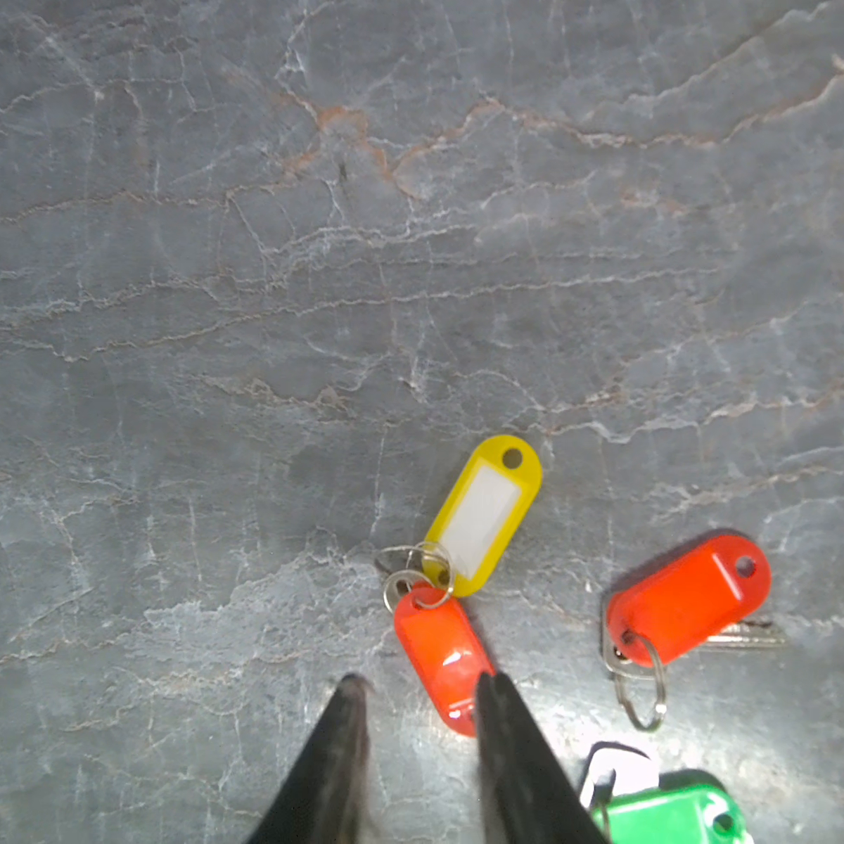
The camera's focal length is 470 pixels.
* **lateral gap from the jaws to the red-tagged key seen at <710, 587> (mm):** 84 to the right
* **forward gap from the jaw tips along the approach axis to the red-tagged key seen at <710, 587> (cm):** 4
